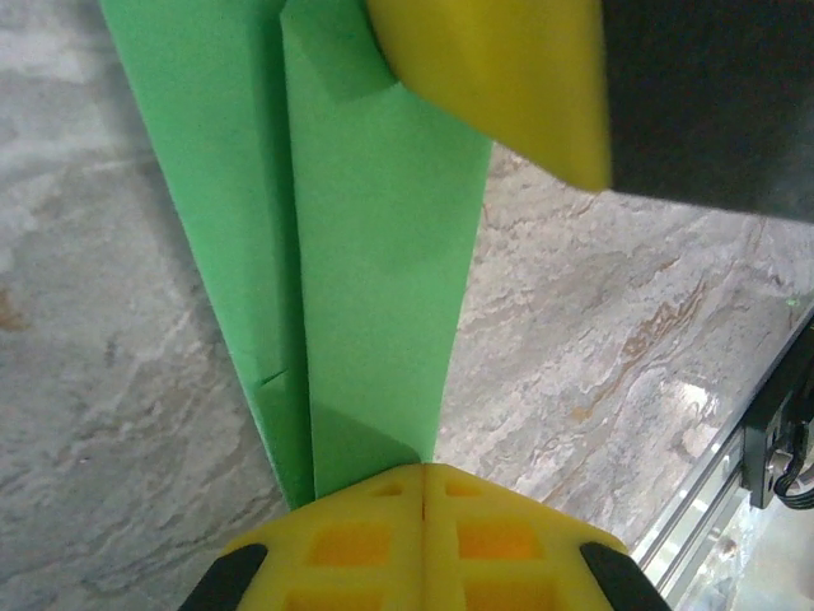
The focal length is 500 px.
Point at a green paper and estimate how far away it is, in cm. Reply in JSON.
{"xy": [388, 171], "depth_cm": 7.5}
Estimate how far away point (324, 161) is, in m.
0.068
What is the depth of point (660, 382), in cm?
16.5
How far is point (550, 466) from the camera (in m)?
0.132
